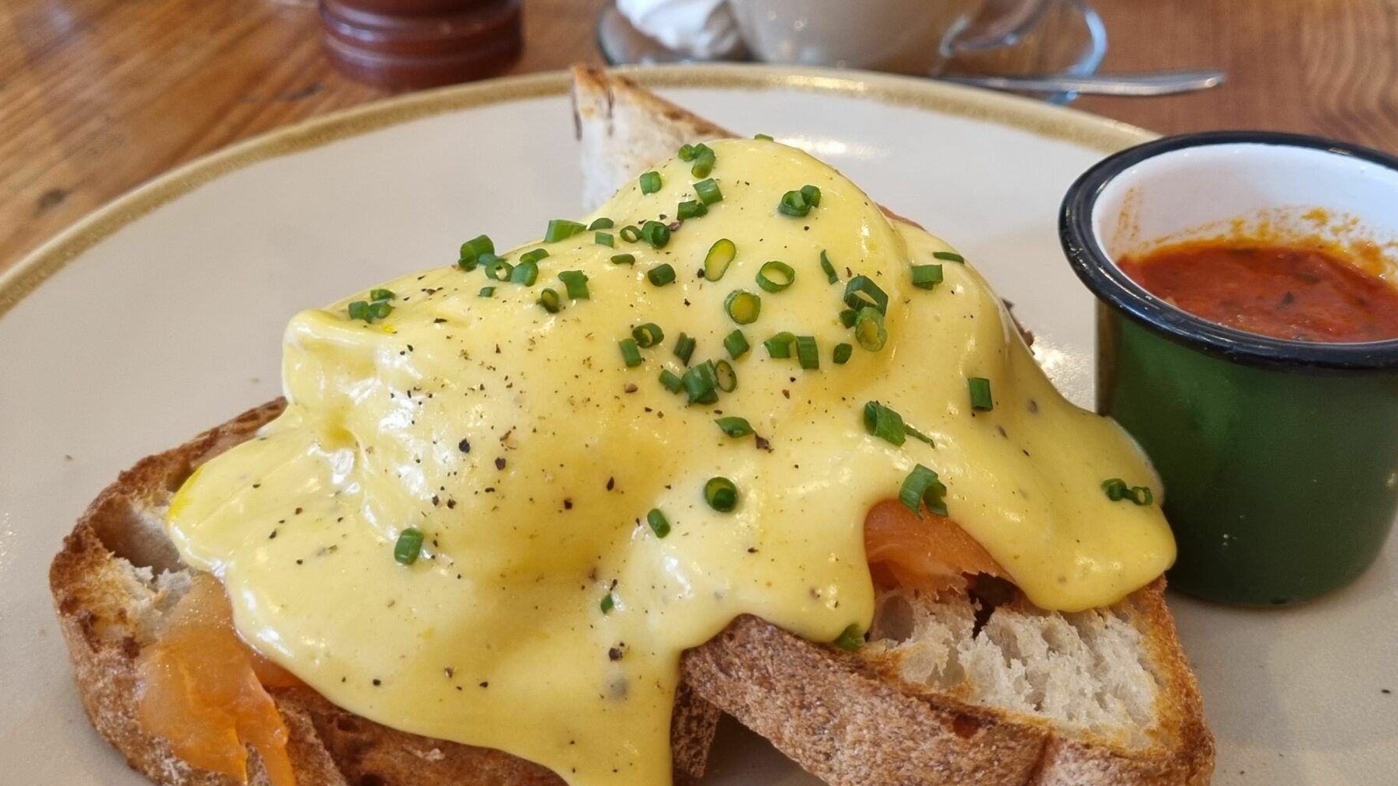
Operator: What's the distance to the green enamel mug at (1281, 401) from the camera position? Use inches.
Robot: 11.4
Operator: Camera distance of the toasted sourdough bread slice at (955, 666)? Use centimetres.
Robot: 27.7
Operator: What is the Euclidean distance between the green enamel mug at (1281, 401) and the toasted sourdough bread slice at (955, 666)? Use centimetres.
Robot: 6.4
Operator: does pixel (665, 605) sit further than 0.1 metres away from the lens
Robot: yes
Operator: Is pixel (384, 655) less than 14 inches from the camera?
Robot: yes
